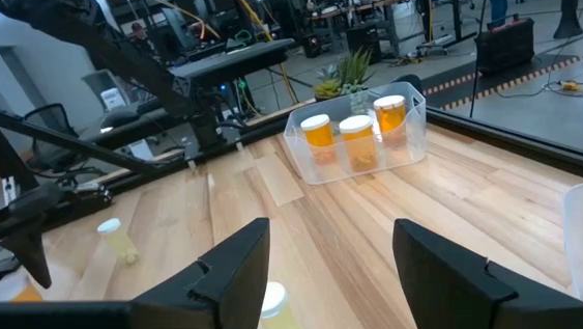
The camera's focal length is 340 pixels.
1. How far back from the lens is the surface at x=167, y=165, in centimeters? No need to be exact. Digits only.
73
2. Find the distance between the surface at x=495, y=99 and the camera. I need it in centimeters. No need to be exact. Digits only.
262
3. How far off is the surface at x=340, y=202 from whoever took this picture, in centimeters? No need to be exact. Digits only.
43
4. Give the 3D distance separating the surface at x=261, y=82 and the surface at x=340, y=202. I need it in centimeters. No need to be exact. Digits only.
394
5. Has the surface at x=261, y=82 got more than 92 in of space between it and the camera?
Yes.
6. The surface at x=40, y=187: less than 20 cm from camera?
No.
